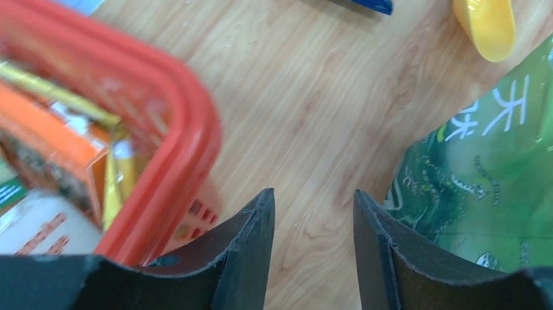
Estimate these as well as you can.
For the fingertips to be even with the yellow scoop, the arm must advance 30.0 centimeters.
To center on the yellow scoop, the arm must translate right.
